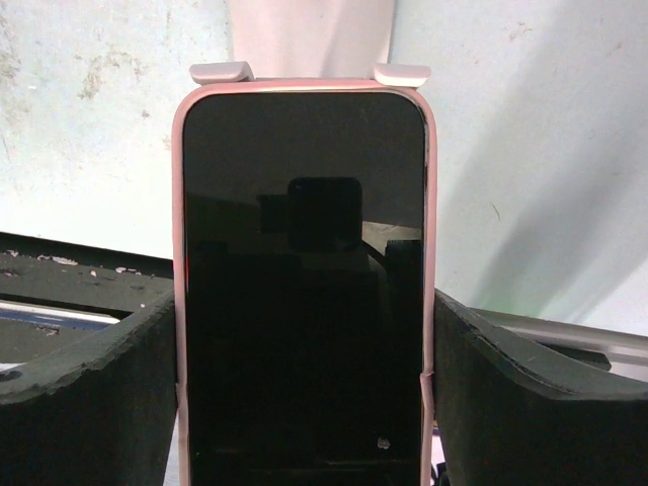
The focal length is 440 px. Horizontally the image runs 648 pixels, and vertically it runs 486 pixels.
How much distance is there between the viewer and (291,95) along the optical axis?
122mm

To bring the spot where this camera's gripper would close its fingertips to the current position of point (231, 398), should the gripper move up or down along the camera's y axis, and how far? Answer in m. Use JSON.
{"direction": "down", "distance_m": 0.028}

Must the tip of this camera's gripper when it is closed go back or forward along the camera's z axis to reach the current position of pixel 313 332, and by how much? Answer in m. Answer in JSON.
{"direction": "back", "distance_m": 0.022}

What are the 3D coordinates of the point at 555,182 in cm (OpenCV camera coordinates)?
(12.6, -3.3, 24.3)

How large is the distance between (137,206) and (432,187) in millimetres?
178

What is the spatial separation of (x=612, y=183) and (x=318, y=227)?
20.2cm

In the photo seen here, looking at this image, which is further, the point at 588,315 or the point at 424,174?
the point at 588,315

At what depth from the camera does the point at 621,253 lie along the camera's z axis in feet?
0.919

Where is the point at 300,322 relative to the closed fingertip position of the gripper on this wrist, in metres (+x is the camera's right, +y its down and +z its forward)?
(0.000, 0.005, -0.022)

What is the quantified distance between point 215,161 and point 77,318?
235 millimetres

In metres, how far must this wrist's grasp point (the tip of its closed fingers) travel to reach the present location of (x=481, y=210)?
0.147

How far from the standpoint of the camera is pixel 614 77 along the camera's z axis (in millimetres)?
206

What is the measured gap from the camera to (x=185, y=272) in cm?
12.5

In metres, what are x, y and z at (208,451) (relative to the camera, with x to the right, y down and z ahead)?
(-0.035, 0.062, 0.127)

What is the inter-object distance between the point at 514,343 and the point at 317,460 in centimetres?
6.9

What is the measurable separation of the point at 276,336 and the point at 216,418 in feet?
0.100

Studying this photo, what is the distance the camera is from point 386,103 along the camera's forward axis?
0.405 ft

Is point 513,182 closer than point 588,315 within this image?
Yes

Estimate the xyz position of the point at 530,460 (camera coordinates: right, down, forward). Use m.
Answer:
(0.037, 0.039, 0.079)

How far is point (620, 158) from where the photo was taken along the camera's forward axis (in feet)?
0.768

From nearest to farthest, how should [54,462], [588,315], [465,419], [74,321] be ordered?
[54,462], [465,419], [74,321], [588,315]

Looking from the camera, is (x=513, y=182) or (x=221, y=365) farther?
(x=513, y=182)

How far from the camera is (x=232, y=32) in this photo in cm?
18.2

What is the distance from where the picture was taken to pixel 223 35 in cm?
18.6

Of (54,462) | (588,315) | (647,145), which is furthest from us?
(588,315)

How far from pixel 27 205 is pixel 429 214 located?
22.7cm

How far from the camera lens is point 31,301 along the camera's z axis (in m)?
0.284
